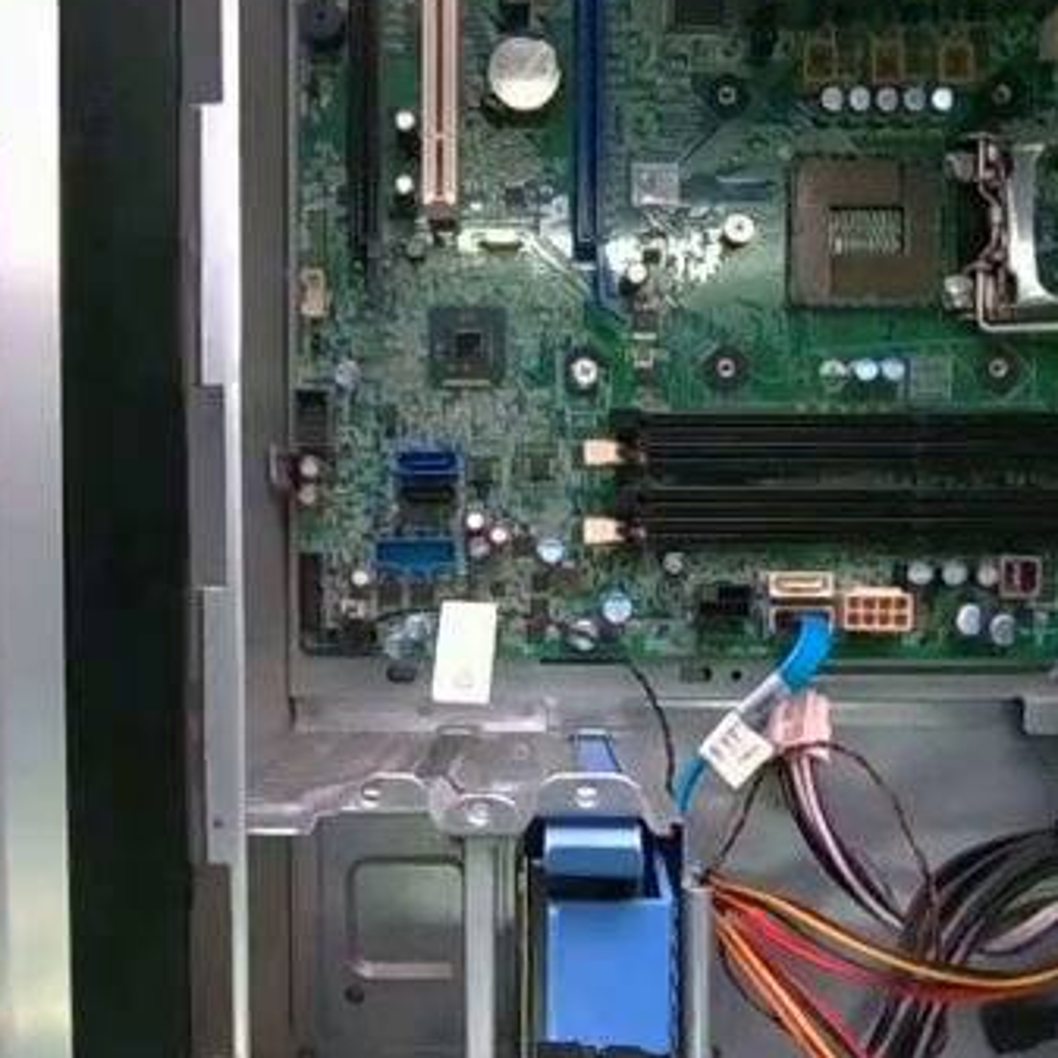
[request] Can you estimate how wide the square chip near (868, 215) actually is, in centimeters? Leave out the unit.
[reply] 3.9
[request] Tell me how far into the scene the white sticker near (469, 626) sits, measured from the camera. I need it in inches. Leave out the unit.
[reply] 11.4
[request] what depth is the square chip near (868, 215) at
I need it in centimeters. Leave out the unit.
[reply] 34.0
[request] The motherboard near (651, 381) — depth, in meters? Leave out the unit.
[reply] 0.342
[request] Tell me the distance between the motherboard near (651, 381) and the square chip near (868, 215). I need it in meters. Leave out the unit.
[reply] 0.075
